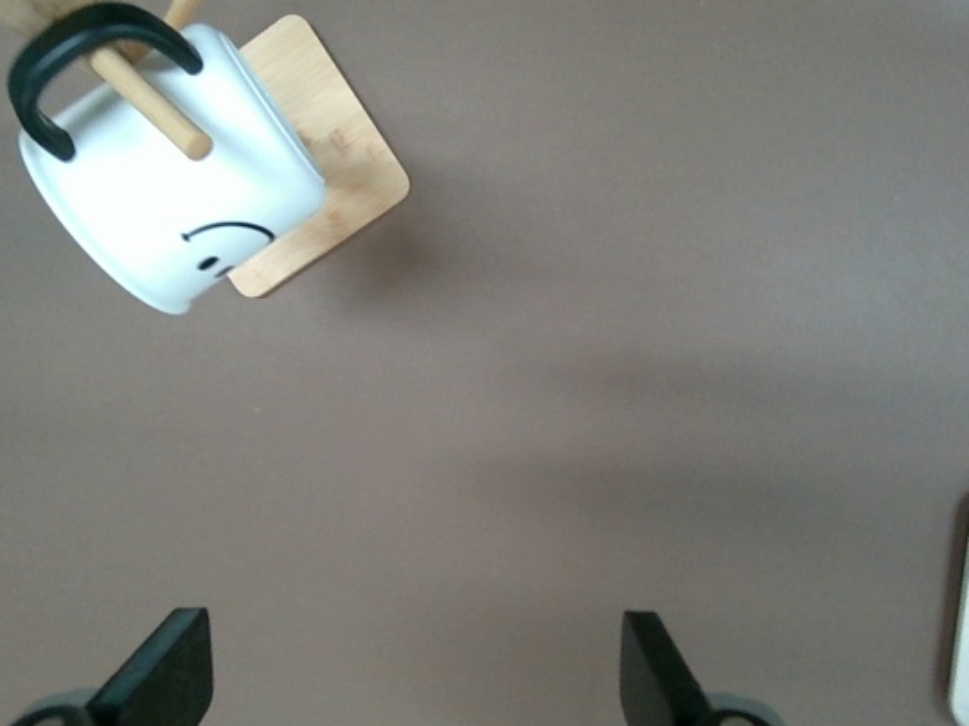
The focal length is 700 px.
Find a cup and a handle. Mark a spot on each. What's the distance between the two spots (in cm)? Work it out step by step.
Cup: at (164, 220), depth: about 26.0 cm
Handle: at (97, 26), depth: about 22.0 cm
Offset in the image plane: about 5.3 cm
Depth offset = 26.0 - 22.0 = 4.0 cm
Straight-line distance = sqrt(offset in the image plane^2 + depth offset^2) = sqrt(5.3^2 + 4.0^2) = 6.6 cm
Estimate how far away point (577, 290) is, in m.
0.550
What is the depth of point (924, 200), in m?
0.538
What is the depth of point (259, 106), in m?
0.259
